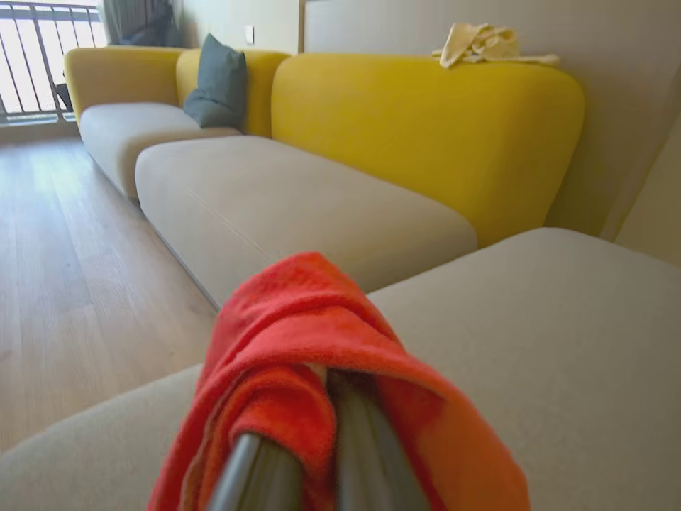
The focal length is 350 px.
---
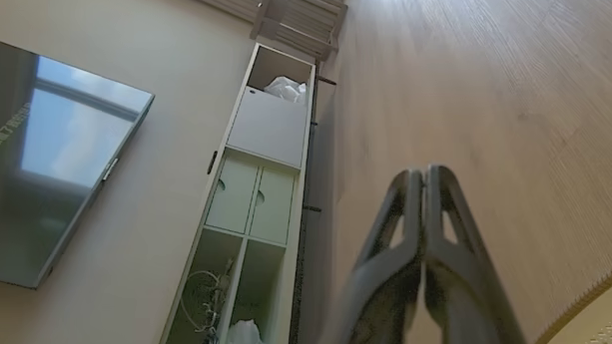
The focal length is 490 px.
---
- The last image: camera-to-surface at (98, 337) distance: 68.4 in
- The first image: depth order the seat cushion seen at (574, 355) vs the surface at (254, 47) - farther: the surface at (254, 47)
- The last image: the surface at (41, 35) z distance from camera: 107.1 in
